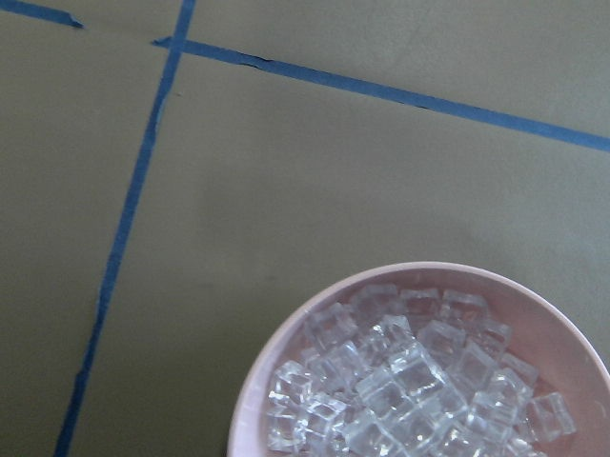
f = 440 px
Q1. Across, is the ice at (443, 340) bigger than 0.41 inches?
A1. Yes.

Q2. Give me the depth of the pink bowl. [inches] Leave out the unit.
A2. 9.7

